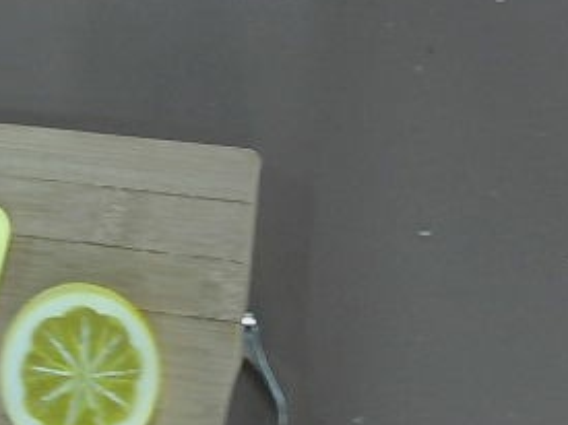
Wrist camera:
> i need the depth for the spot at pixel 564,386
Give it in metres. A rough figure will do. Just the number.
0.36
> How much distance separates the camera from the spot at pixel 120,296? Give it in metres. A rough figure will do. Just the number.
0.36
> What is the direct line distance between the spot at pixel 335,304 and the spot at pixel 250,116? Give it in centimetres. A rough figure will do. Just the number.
8
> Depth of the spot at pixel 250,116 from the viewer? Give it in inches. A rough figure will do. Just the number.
15
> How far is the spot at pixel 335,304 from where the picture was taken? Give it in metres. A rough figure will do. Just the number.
0.37
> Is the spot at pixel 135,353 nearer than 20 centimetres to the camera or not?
no
